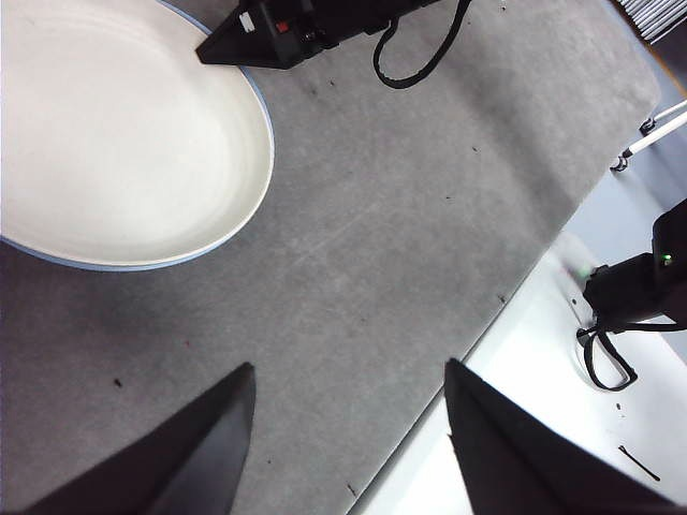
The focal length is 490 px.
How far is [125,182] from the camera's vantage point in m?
0.294

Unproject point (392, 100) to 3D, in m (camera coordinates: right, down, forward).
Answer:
(0.039, -0.152, 0.469)

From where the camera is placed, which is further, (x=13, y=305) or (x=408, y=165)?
(x=408, y=165)

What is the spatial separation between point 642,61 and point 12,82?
2.923 feet

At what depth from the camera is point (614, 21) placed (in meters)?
0.810

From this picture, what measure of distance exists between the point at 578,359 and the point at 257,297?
0.317m

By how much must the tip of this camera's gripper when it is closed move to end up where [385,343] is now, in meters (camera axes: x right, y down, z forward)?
(0.025, 0.035, 0.245)

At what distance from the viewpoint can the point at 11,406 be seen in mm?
244

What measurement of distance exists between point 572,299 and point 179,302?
0.382m

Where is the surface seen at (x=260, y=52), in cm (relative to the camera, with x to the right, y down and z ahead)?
(-6.2, -14.0, 33.1)

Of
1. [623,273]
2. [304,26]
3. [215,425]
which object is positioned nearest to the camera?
[215,425]

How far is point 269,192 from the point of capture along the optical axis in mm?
364

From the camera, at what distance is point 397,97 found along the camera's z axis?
1.554 ft

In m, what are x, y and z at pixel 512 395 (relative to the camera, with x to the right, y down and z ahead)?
(0.135, 0.115, 0.410)

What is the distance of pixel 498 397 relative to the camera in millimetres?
99

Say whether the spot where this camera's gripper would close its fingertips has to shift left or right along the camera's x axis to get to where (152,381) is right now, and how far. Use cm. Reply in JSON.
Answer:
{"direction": "left", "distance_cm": 11.5}

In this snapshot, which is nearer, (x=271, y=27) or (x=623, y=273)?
(x=271, y=27)

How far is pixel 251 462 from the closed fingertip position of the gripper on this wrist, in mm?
201

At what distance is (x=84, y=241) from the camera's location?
0.890ft

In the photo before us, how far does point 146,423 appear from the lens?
271mm

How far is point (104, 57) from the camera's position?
31.2cm

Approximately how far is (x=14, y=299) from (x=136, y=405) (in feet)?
0.280

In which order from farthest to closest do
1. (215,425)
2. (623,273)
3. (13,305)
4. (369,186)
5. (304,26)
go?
(623,273) → (369,186) → (304,26) → (13,305) → (215,425)

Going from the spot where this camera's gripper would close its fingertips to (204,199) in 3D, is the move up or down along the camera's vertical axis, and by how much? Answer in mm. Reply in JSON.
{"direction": "up", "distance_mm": 68}

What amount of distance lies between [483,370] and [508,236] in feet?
0.479

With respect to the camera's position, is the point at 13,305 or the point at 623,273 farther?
the point at 623,273

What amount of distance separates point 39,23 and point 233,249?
0.587 ft
